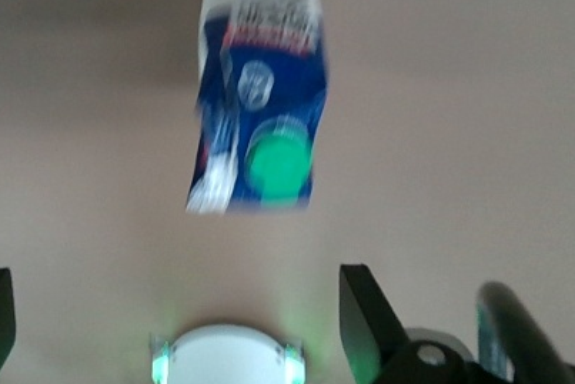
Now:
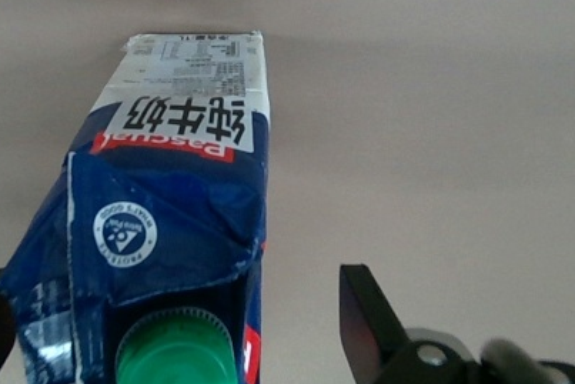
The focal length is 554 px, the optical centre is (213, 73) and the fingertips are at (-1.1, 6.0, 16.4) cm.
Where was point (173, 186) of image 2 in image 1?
[277, 62]
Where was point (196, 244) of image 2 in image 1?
[291, 95]
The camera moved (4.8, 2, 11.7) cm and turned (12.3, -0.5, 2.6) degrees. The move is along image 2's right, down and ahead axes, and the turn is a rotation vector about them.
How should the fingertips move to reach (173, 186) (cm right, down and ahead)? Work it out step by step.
Same point in image 1: (277, 62)
Lens distortion: small
Without the rotation = (277, 62) rotated by (-12.3, 0.5, -2.6) degrees = (285, 179)
Parallax in x = 285 - 173 = 112 px
Pixels from centre = 285 - 213 = 72 px
Depth = (focal length * move right - pixels from centre * move ahead) / parallax = (554 * 4.8 - 72 * 11.7) / 112 = (2659.2 - 842.4) / 112 = 1816.8 / 112 = 16.2 cm
Right of the camera = (x - centre x) * depth / focal length = (173 - 213) * 16.2 / 554 = -1.2 cm
Down from the camera = (y - centre y) * depth / focal length = (186 - 73) * 16.2 / 554 = 3.3 cm
Offset = (right, down, depth) - fingertips = (-1.2, 3.3, 16.2) - (-1.1, 6.0, 16.4) = (-0.1, -2.7, -0.2) cm
Would the fingertips close on that exact spot? no
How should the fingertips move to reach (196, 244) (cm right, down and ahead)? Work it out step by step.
Same point in image 1: (291, 95)
Lens distortion: small
Without the rotation = (291, 95) rotated by (-12.3, 0.5, -2.6) degrees = (302, 213)
Parallax in x = 302 - 196 = 106 px
Pixels from centre = 302 - 213 = 89 px
Depth = (focal length * move right - pixels from centre * move ahead) / parallax = (554 * 4.8 - 89 * 11.7) / 106 = (2659.2 - 1041.3) / 106 = 1617.9 / 106 = 15.3 cm
Right of the camera = (x - centre x) * depth / focal length = (196 - 213) * 15.3 / 554 = -0.5 cm
Down from the camera = (y - centre y) * depth / focal length = (244 - 73) * 15.3 / 554 = 4.7 cm
Offset = (right, down, depth) - fingertips = (-0.5, 4.7, 15.3) - (-1.1, 6.0, 16.4) = (0.6, -1.3, -1.1) cm
Would the fingertips close on that exact spot? maybe
